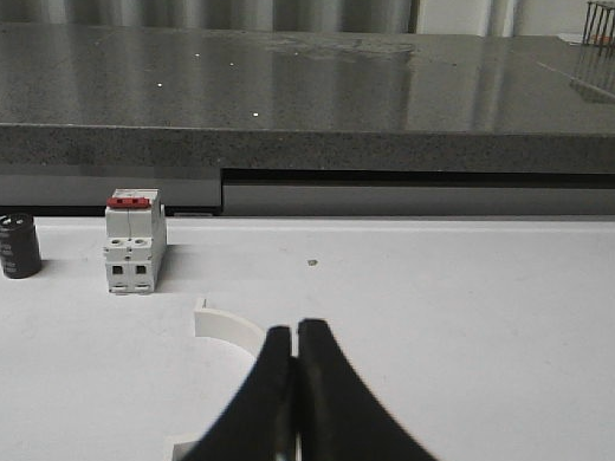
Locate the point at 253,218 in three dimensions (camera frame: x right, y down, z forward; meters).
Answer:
(-0.054, -0.013, 0.587)

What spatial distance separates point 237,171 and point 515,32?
0.771m

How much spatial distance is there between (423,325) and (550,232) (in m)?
0.222

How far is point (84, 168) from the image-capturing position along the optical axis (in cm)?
55.7

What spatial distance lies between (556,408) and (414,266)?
0.174 metres

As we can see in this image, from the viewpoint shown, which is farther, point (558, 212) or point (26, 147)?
point (558, 212)

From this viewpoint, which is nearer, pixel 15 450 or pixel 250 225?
pixel 15 450

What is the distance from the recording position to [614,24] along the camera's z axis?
41.22 inches

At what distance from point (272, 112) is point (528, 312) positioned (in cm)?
30.2

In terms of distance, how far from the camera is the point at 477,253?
1.779 feet

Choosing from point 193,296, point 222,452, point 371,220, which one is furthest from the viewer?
point 371,220

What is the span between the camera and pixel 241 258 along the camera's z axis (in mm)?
516

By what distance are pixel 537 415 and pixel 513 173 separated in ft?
0.986

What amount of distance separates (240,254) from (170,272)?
6.5 centimetres

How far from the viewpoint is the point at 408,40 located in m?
1.006

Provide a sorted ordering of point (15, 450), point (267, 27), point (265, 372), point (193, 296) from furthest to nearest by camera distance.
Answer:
point (267, 27) → point (193, 296) → point (15, 450) → point (265, 372)

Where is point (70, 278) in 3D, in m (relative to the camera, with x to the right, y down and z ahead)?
(-0.195, 0.039, 0.478)

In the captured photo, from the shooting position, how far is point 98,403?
358 mm

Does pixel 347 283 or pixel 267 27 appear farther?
pixel 267 27

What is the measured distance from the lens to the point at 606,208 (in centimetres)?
62.1

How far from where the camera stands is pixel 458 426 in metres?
0.355

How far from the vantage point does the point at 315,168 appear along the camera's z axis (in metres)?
0.553

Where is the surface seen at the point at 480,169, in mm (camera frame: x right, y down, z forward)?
(166, -59, 564)
